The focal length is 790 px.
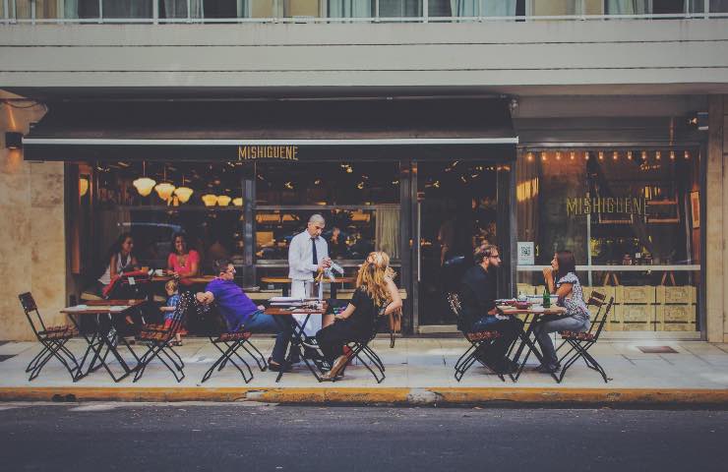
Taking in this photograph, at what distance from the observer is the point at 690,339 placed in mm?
11930

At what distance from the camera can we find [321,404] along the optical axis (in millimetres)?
8438

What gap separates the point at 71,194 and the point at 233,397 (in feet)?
17.3

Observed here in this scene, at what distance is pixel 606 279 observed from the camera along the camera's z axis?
12117mm

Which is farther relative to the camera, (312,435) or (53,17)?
(53,17)

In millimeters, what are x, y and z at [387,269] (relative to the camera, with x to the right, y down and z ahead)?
(257, 378, 8773)

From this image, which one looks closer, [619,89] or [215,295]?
[215,295]

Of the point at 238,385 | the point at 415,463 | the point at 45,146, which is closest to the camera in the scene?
the point at 415,463

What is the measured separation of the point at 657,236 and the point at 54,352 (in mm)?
8691

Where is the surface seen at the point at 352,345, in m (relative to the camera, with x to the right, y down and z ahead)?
(-0.14, 1.38, 9.91)

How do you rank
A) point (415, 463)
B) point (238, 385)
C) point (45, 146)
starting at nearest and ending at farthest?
1. point (415, 463)
2. point (238, 385)
3. point (45, 146)

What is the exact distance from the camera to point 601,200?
474 inches

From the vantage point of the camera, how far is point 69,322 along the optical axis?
11.9 m

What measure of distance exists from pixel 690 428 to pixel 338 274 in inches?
240

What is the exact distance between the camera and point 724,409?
8266 millimetres

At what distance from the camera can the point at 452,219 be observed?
12.2m

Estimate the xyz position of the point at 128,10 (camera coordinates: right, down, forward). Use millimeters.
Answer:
(-3533, -3385, 11820)

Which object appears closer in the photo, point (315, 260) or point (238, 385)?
point (238, 385)

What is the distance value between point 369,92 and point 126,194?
165 inches

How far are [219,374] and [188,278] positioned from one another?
9.76ft

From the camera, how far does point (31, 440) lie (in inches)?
270

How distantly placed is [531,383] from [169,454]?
4.22m

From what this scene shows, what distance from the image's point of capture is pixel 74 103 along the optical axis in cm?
1159
